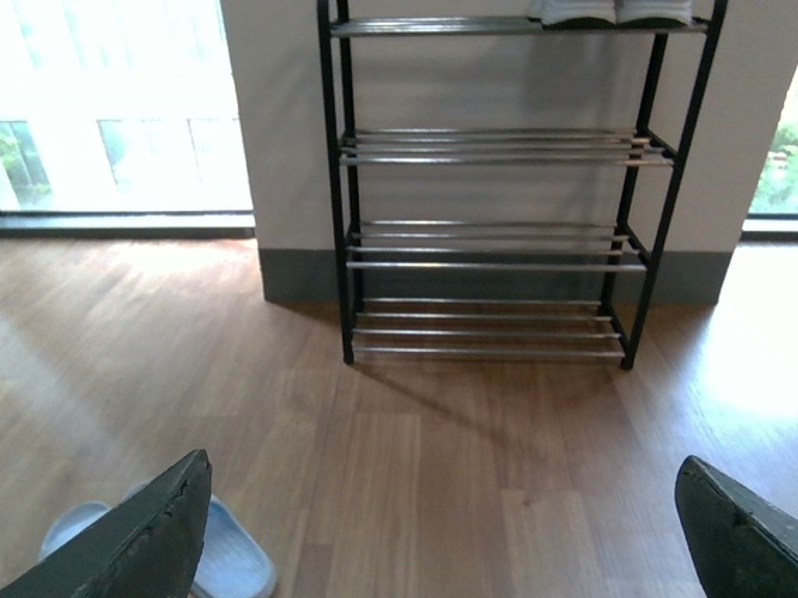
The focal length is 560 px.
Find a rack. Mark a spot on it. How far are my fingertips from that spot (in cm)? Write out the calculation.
Where the fingertips would meet: pixel (442, 470), depth ≈ 10.0 cm
Rack: pixel (380, 324), depth ≈ 111.3 cm
Forward = object depth - fingertip depth = 111.3 - 10.0 = 101.3 cm
Right of the fingertips ≈ -4.4 cm
Down from the fingertips ≈ -6.2 cm
Distance = sqrt(forward^2 + right^2 + down^2) = sqrt(101.3^2 + (-4.4)^2 + (-6.2)^2) = 101.6 cm
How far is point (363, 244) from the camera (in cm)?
111.2
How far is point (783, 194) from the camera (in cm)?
142.4
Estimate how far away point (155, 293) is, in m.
1.225
